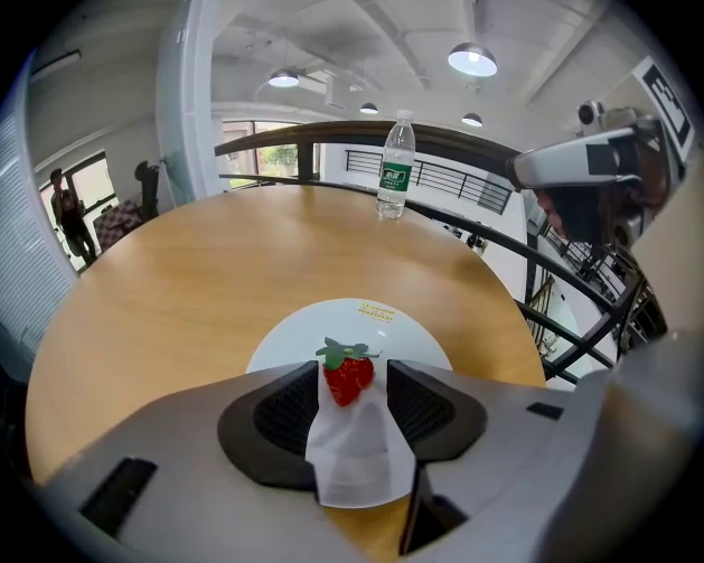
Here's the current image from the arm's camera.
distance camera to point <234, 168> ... 313.3 centimetres
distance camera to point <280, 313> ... 15.3 centimetres
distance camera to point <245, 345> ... 12.5 centimetres
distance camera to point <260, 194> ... 48.2 centimetres
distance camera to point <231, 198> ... 45.3 centimetres
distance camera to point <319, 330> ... 13.5 centimetres
